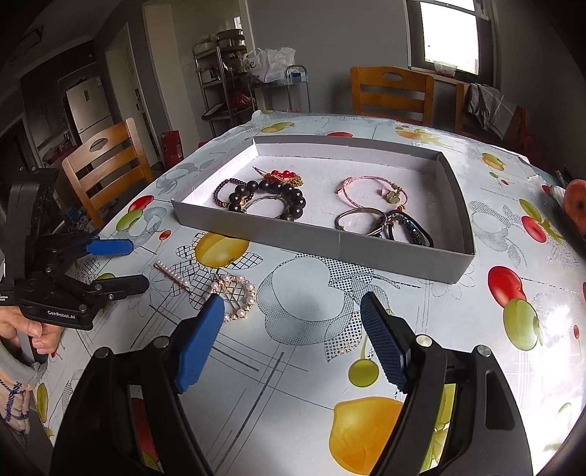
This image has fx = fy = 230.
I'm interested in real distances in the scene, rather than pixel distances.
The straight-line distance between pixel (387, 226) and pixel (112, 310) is 283 millimetres.
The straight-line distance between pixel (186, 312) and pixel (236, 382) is 72 millimetres.
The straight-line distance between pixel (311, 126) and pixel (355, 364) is 475 millimetres.
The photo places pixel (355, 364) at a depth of 121 millimetres.
